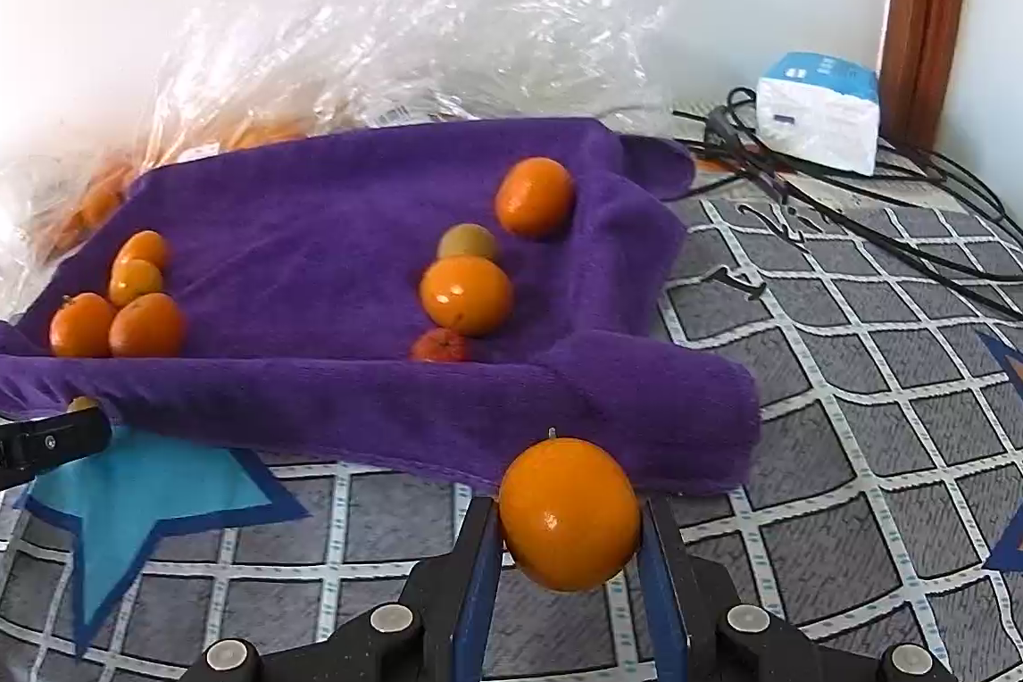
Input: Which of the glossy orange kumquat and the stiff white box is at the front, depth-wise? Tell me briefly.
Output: Pretty sure it's the glossy orange kumquat.
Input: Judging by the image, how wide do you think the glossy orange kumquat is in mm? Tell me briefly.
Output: Just about 29mm.
